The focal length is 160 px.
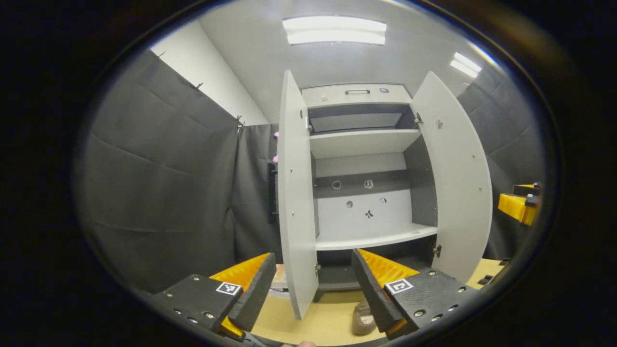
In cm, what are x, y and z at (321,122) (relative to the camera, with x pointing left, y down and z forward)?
(-6.2, -32.8, 79.5)

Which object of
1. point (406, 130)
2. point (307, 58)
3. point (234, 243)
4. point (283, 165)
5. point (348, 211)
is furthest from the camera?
point (307, 58)

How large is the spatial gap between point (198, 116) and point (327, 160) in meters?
1.06

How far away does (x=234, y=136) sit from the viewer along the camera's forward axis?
1.38 meters

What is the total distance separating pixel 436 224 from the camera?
1.388 feet

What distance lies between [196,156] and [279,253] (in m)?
1.07

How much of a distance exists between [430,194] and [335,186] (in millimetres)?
491

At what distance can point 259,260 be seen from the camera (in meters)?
0.13

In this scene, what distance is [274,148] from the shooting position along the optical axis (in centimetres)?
140.3

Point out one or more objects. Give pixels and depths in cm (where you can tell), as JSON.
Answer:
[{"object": "brown shoe", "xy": [361, 322]}, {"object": "grey shoe cabinet", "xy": [366, 144], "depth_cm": 68.0}, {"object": "wooden floor", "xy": [328, 322]}]

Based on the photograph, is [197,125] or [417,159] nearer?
[417,159]

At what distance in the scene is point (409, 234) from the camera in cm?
44.1

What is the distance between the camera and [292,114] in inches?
17.32

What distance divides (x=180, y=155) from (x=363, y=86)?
1.18 metres

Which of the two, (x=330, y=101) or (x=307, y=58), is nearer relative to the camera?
(x=330, y=101)

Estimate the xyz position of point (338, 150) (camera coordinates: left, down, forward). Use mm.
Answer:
(-144, -142, 767)

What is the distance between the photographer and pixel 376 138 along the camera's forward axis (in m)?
0.61

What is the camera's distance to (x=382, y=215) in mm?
700
